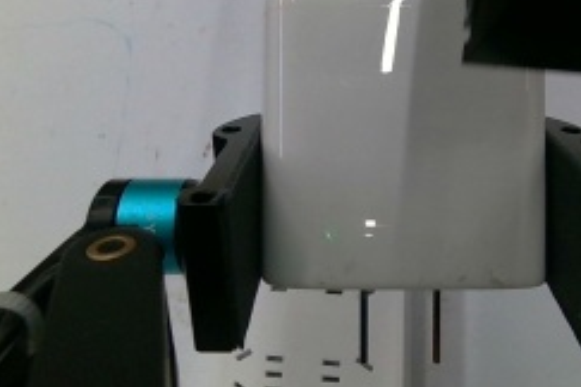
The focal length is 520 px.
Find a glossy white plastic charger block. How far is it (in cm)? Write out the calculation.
Location: (402, 130)
Edges: (264, 137), (543, 137)
Size in pixels = 543 - 264 = 279 px
Real size ≈ 4.0 cm
Depth = focal length · real size / size in pixels = 520 · 4.0 / 279 = 7.5 cm
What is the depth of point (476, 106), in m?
0.073
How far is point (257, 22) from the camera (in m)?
0.298
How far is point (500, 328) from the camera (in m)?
0.234
